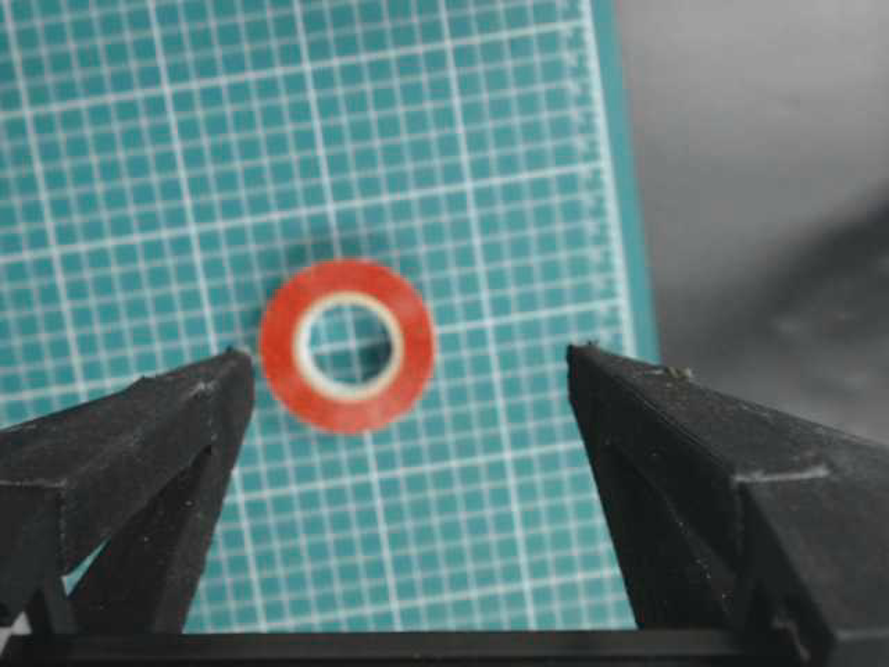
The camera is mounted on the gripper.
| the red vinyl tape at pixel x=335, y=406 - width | 6 cm |
